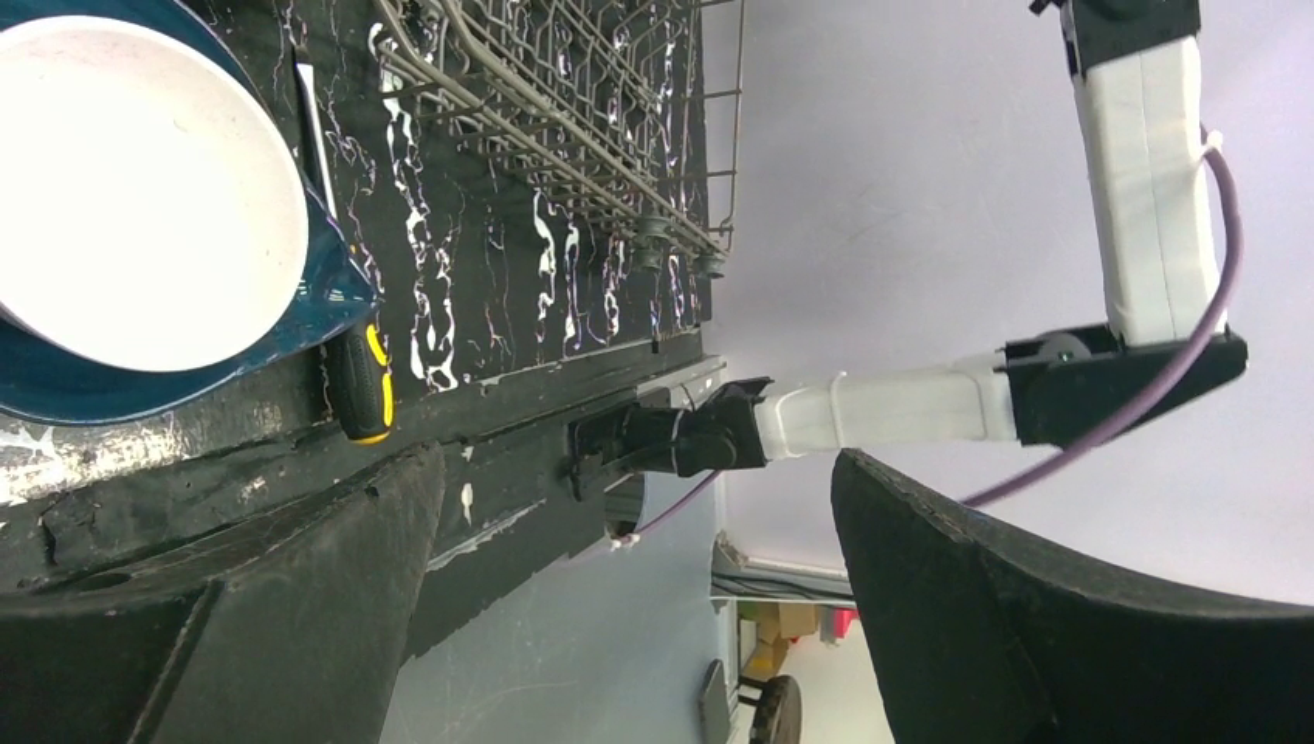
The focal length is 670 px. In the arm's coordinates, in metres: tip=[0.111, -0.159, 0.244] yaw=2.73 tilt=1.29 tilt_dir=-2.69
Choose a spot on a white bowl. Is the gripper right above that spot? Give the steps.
White bowl: at (152, 197)
Going straight down, the gripper lands at: (109, 415)
Gap right in the image ≈ 0.001 m
Gap up in the image ≈ 0.072 m
Image right, in the arm's axes = (cos(yaw), sin(yaw)) = (cos(2.73), sin(2.73)) = (-0.916, 0.400)
Image up, in the arm's axes = (-sin(yaw), cos(yaw)) = (-0.400, -0.916)
Move = gap right × image right + gap up × image up = 0.001 × (-0.916, 0.400) + 0.072 × (-0.400, -0.916) = (-0.030, -0.066) m
Goal = tip + move = (0.111, -0.159) + (-0.030, -0.066) = (0.081, -0.225) m
Distance to move = √((-0.030)² + (-0.066)²) = 0.072 m
Lined up (within 0.02 m)? 0.072 ≥ 0.02, so no
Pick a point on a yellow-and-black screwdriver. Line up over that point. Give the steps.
Yellow-and-black screwdriver: at (354, 349)
Going straight down, the gripper lands at: (109, 415)
Gap right in the image ≈ 0.114 m
Gap up in the image ≈ 0.021 m
Image right, in the arm's axes = (cos(yaw), sin(yaw)) = (cos(2.73), sin(2.73)) = (-0.916, 0.400)
Image up, in the arm's axes = (-sin(yaw), cos(yaw)) = (-0.400, -0.916)
Move = gap right × image right + gap up × image up = 0.114 × (-0.916, 0.400) + 0.021 × (-0.400, -0.916) = (-0.113, 0.026) m
Goal = tip + move = (0.111, -0.159) + (-0.113, 0.026) = (-0.002, -0.133) m
Distance to move = √((-0.113)² + 0.026²) = 0.116 m
Lined up before the move (within 0.02 m)? 0.116 ≥ 0.02, so no
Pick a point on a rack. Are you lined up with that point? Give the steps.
Rack: at (553, 112)
Going straight down, the gripper lands at: (109, 415)
Gap right in the image ≈ 0.180 m
Gap up in the image ≈ 0.148 m
Image right, in the arm's axes = (cos(yaw), sin(yaw)) = (cos(2.73), sin(2.73)) = (-0.916, 0.400)
Image up, in the arm's axes = (-sin(yaw), cos(yaw)) = (-0.400, -0.916)
Move = gap right × image right + gap up × image up = 0.180 × (-0.916, 0.400) + 0.148 × (-0.400, -0.916) = (-0.224, -0.064) m
Goal = tip + move = (0.111, -0.159) + (-0.224, -0.064) = (-0.113, -0.223) m
Distance to move = √((-0.224)² + (-0.064)²) = 0.233 m
Lined up (within 0.02 m)? 0.233 ≥ 0.02, so no
